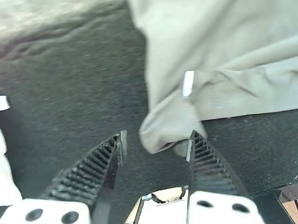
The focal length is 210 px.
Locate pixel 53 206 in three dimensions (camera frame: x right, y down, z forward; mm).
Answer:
(-31, 33, 73)

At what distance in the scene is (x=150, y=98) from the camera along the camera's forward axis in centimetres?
19.5

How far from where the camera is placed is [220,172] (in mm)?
95

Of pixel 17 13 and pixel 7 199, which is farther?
pixel 7 199

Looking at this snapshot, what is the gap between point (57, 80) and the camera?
18.7 centimetres

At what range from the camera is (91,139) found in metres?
0.218

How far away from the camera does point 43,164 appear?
0.755ft

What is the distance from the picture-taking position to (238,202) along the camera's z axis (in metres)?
0.077

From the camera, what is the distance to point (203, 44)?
166mm

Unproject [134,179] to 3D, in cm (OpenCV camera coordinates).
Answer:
(-1.1, 8.1, 24.4)

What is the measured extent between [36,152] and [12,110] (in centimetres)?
5.1

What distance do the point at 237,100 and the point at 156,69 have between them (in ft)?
0.257

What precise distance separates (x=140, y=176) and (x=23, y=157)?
0.127 metres

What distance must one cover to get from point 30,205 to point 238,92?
171 mm

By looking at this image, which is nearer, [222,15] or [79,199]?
[79,199]

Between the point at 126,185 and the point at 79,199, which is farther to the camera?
the point at 126,185

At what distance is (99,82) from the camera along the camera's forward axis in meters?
0.189
